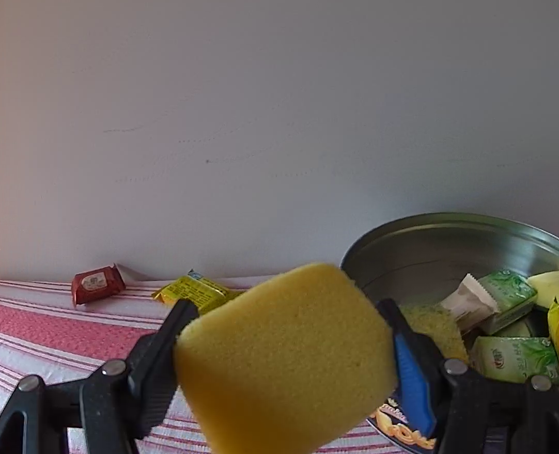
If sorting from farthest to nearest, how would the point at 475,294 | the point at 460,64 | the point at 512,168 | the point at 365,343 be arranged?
the point at 512,168 > the point at 460,64 > the point at 475,294 > the point at 365,343

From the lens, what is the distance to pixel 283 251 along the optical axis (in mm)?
371

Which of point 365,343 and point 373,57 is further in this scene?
point 373,57

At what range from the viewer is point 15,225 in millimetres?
366

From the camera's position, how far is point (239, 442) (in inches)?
2.98

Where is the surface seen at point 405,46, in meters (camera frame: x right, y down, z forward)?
(0.130, -0.186, 0.269)

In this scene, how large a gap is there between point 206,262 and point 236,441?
0.313m

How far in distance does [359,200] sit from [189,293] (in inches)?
8.26

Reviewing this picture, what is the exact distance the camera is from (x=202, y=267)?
38.2 centimetres

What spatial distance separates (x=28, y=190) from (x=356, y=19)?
1.539 ft

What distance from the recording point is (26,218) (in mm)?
361

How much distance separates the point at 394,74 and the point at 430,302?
23.6cm

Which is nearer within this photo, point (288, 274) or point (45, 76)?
point (288, 274)

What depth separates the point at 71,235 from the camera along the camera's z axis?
0.370 meters

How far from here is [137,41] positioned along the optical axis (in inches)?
10.74

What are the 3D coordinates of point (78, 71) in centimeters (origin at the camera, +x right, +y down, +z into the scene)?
(-23.7, -18.1, 28.3)

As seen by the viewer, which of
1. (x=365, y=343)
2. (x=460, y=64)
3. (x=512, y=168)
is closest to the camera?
(x=365, y=343)

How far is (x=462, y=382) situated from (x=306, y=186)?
0.937ft

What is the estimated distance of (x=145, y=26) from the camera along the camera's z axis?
10.46 inches

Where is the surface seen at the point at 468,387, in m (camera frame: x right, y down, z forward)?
(0.049, 0.042, 0.064)

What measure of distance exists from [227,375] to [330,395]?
1.22 inches

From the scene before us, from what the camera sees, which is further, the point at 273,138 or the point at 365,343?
the point at 273,138

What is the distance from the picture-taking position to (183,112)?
30.7 centimetres
